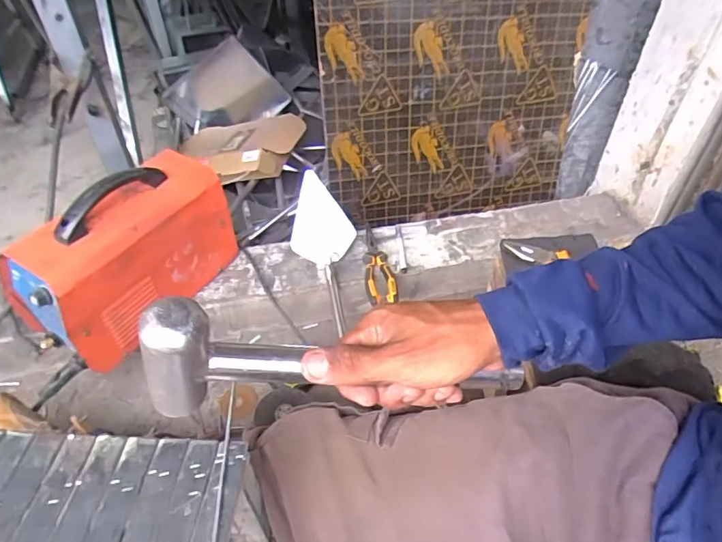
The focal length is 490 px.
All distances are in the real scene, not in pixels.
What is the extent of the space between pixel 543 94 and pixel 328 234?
55.4 cm

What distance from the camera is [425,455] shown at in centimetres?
42.8

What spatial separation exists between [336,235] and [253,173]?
493 mm

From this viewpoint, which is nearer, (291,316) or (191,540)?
(191,540)

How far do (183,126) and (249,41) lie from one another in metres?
0.404

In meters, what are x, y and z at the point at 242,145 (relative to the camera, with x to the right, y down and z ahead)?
(-0.329, -0.349, 1.390)

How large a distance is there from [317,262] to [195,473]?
1.982 ft

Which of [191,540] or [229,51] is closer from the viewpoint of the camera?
[191,540]

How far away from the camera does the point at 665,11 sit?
90.0 centimetres

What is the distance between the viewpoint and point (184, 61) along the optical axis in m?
1.446

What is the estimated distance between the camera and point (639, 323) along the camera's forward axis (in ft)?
1.059

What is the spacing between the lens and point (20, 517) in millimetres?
372

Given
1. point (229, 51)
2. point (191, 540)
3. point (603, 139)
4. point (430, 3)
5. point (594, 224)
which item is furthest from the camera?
point (229, 51)

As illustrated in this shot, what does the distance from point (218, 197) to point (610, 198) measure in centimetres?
85.4

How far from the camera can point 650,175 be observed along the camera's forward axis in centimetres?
99.4

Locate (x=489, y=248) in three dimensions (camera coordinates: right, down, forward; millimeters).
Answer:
(265, -46, 1007)

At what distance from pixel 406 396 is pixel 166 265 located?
60.2 cm

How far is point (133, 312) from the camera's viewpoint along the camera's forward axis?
2.575 feet

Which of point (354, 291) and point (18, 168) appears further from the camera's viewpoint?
point (18, 168)

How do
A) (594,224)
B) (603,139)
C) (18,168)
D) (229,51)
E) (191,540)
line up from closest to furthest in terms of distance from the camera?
(191,540) → (594,224) → (603,139) → (229,51) → (18,168)

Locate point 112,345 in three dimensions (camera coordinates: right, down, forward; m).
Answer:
(-0.384, 0.116, 0.780)

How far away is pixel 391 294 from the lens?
2.968 ft

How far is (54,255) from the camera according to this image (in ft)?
2.303
